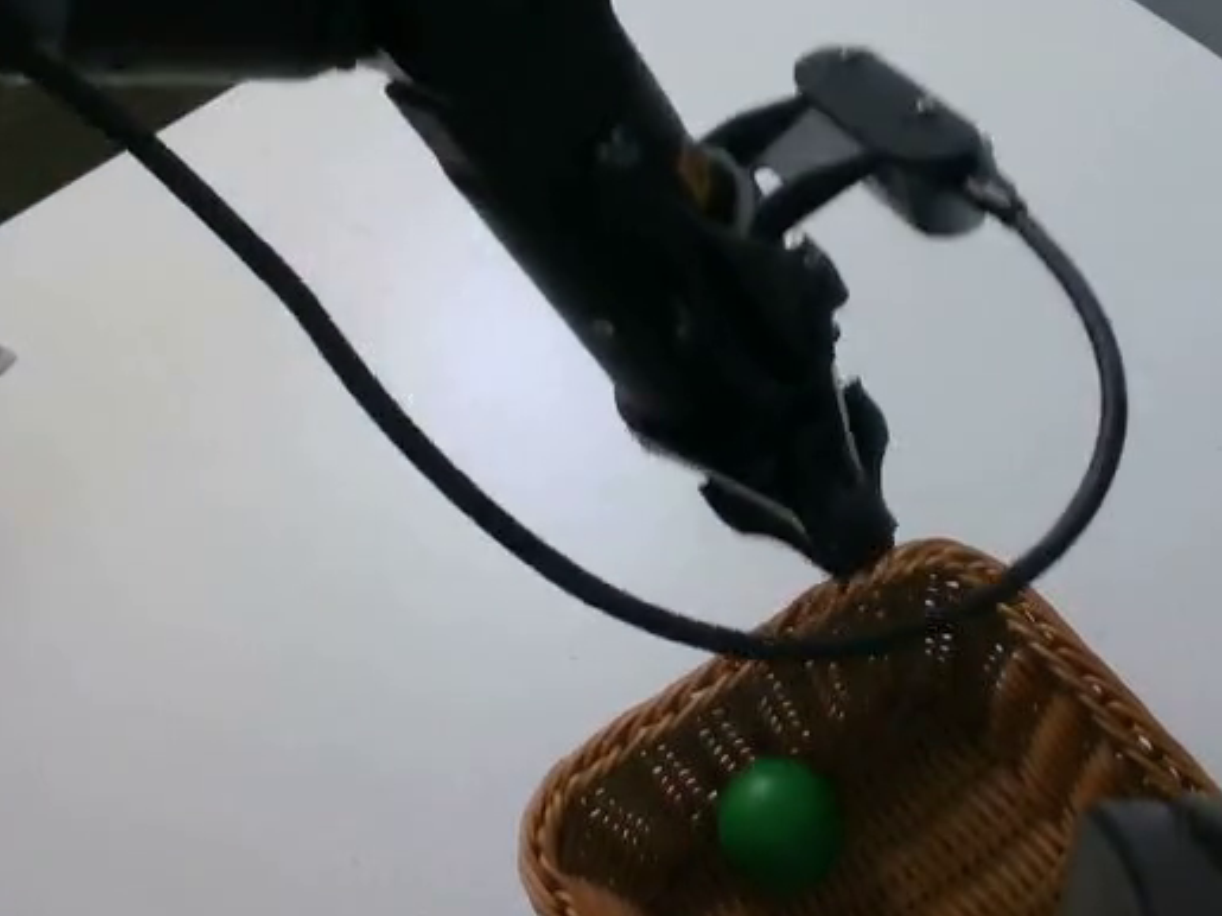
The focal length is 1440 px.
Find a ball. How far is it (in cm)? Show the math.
Pixel: (774, 819)
Opposite edges: (729, 785), (831, 862)
Apparent size = √((831 − 729)² + (862 − 785)²) = 128 px
Physical size ≈ 4.4 cm
Depth = focal length × physical size ÷ apparent size = 1440 × 4.4 ÷ 128 = 49.5 cm
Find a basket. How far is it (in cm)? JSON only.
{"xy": [622, 874], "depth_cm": 50.5}
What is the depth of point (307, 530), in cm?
62.4
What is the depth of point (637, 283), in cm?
33.1
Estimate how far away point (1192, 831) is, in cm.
11.1
